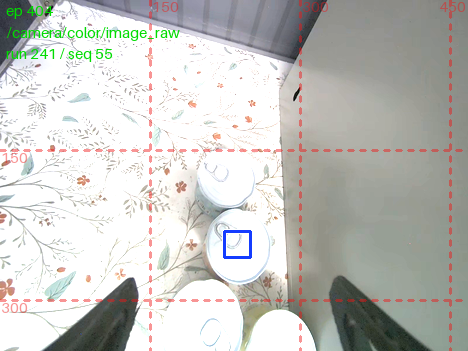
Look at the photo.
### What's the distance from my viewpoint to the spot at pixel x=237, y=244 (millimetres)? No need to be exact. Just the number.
220

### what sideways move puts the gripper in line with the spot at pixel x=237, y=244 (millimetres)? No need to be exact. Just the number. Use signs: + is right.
6

